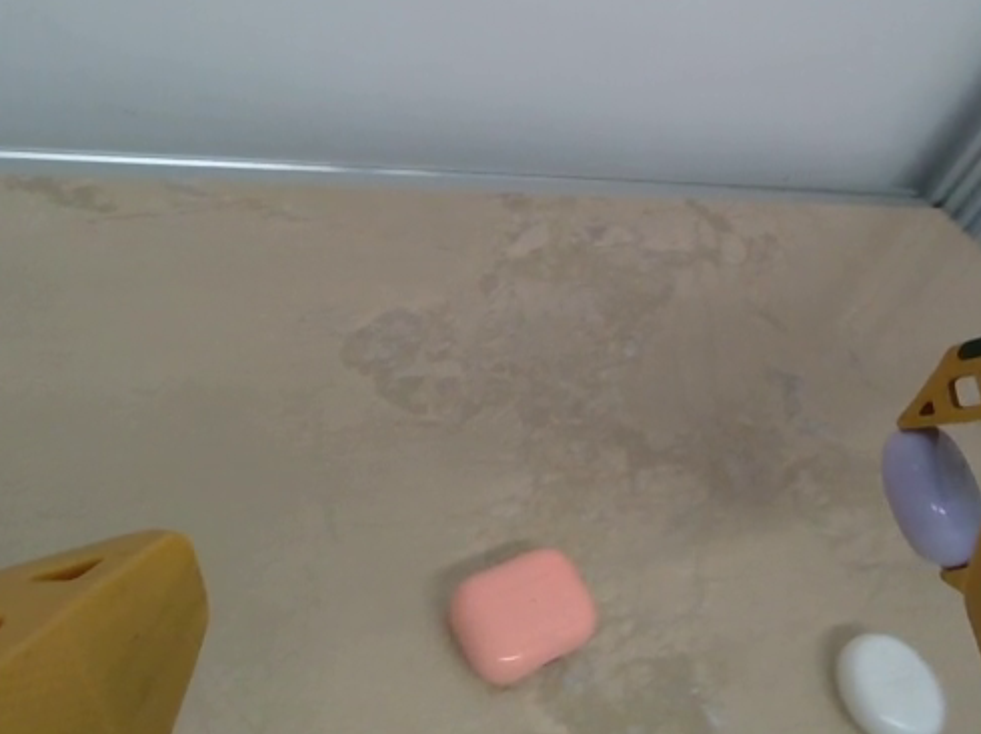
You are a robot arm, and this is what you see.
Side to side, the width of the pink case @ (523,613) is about 42 mm.
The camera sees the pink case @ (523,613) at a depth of 320 mm.
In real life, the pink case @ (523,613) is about 59 mm long.
